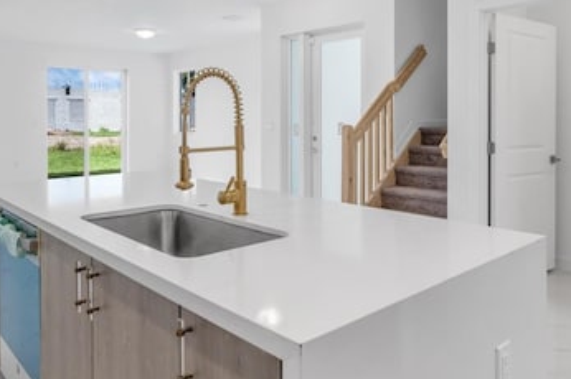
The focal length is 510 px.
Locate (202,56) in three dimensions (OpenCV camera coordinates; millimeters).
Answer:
(-1561, -2481, 9095)

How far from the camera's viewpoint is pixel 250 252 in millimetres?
1329

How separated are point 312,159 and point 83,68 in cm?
534

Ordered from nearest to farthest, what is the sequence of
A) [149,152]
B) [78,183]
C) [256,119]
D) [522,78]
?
[78,183] → [522,78] → [256,119] → [149,152]

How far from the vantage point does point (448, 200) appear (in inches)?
154

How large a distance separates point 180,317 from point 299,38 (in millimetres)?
5149

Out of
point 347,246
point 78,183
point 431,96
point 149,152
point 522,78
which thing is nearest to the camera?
point 347,246

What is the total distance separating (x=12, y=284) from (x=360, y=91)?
4.13m

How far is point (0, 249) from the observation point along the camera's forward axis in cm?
222

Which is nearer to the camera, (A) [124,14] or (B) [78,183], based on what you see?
(B) [78,183]

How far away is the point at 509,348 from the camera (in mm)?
1398

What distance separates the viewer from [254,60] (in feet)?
26.6

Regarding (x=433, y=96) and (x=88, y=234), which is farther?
(x=433, y=96)

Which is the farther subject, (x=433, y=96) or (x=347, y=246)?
(x=433, y=96)

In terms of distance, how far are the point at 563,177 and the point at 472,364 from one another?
3.77 m

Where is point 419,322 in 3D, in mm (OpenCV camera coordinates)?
(264, 260, 1094)

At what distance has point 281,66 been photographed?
5.93 metres

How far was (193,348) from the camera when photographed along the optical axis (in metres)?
1.08

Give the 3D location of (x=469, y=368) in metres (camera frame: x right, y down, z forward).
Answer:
(0.41, 0.39, 1.25)

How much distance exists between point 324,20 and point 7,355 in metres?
4.43

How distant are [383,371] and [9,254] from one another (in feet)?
5.74

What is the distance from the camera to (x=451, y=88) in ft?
12.2

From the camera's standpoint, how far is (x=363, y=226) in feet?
5.52
